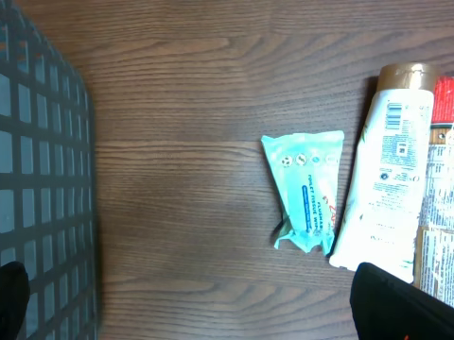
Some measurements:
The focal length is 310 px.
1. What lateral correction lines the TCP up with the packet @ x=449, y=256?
9.9 inches to the right
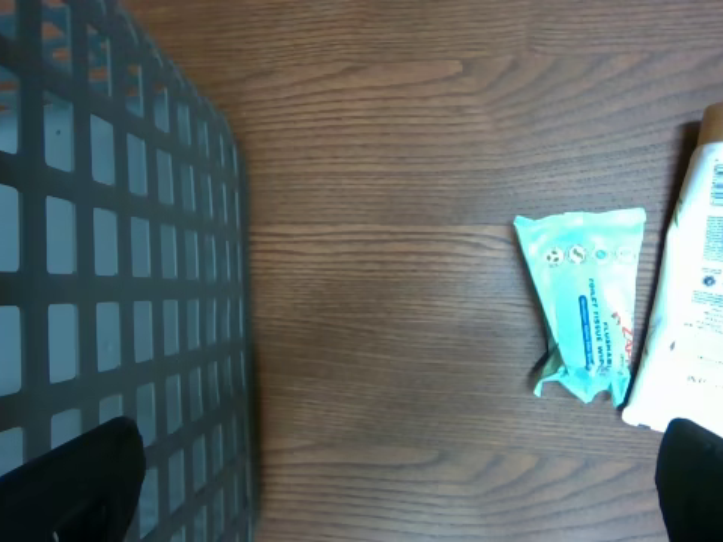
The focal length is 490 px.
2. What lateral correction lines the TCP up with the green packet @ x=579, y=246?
4.8 inches to the right
